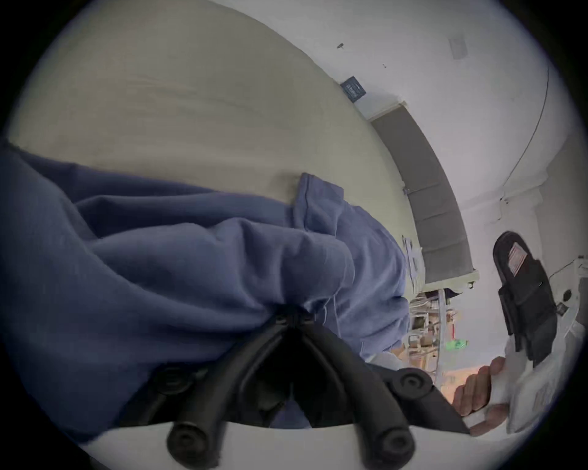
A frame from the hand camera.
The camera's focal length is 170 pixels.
(1) Please report the distance between the lens and pixel (407,206).
[A] 18in [B] 28in
Solution: [B] 28in
(2) Depth to pixel (422,193), please.
[A] 30in [B] 120in [C] 60in [D] 15in
Solution: [A] 30in
(3) Please identify which of pixel (441,263) and pixel (318,95) is nearest the camera.
[A] pixel (441,263) [B] pixel (318,95)
Solution: [B] pixel (318,95)
